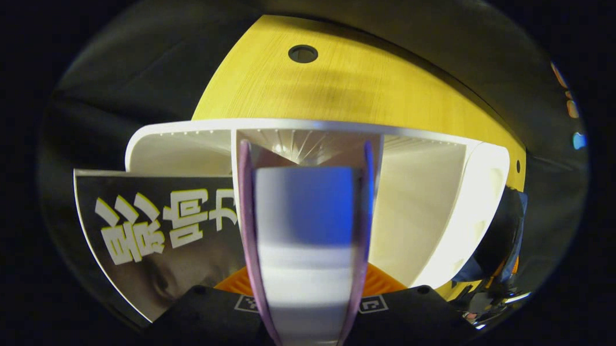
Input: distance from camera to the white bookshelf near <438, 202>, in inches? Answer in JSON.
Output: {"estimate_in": 5.4}
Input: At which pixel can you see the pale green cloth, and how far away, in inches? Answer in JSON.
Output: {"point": null, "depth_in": null}
